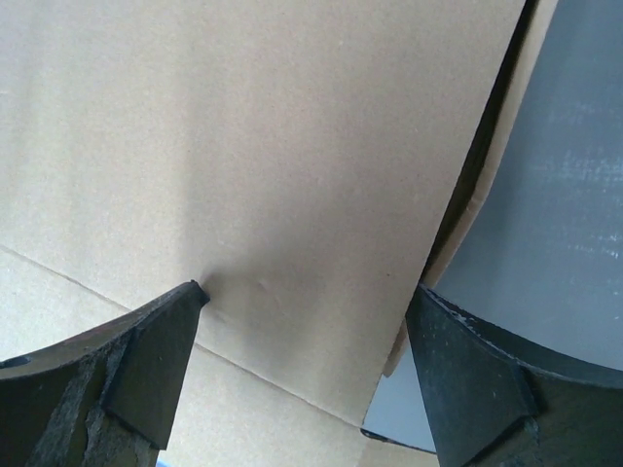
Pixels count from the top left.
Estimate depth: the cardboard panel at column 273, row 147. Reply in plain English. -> About 131 millimetres from the camera.
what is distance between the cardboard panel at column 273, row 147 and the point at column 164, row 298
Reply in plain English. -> Straight line: 61 millimetres.
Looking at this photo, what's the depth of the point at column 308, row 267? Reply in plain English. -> 132 millimetres from the camera.
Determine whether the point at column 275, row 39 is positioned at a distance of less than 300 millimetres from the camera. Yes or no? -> Yes.
